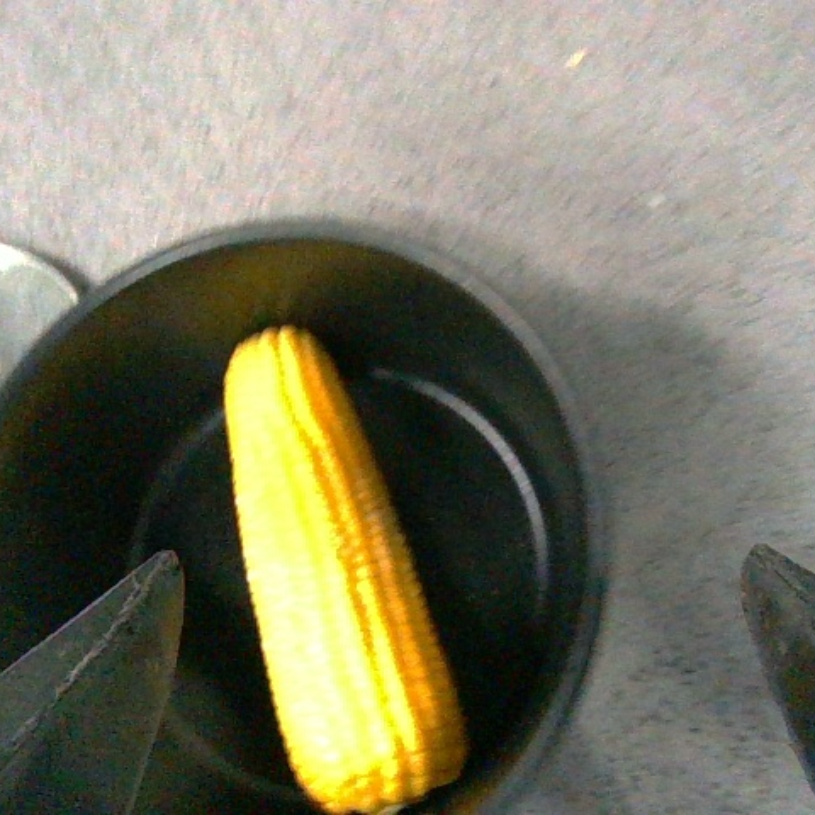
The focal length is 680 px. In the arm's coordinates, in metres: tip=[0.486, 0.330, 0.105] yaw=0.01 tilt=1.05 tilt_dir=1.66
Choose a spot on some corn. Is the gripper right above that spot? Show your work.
Corn: pixel (364, 696)
Going straight down, the gripper lands at: (484, 691)
Offset right in the picture ≈ -0.030 m
Offset up in the picture ≈ -0.008 m
Picture right, in the arm's axes = (cos(yaw), sin(yaw)) = (cos(0.01), sin(0.01)) = (1.000, 0.010)
Picture up, in the arm's axes = (-sin(yaw), cos(yaw)) = (-0.010, 1.000)
Move = offset right * picture right + offset up * picture up = -0.030 * (1.000, 0.010) + (-0.008) * (-0.010, 1.000) = (-0.030, -0.008) m
New position = tip + move = (0.486, 0.330) + (-0.030, -0.008) = (0.456, 0.322) m
Length of the move = sqrt((-0.030)^2 + (-0.008)^2) = 0.031 m
Lined up (within 0.02 m)? 0.031 >= 0.02, so no
